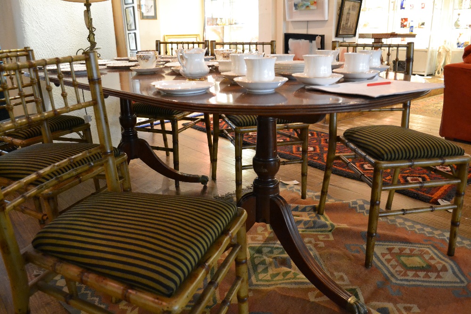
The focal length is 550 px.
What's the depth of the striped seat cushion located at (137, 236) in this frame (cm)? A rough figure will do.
119cm, roughly.
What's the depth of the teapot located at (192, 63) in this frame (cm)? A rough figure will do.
172cm, roughly.
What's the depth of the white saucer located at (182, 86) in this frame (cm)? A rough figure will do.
151cm, roughly.
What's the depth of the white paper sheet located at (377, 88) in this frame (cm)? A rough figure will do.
146cm, roughly.
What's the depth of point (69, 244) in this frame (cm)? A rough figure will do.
120cm, roughly.
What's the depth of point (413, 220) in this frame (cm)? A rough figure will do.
211cm, roughly.
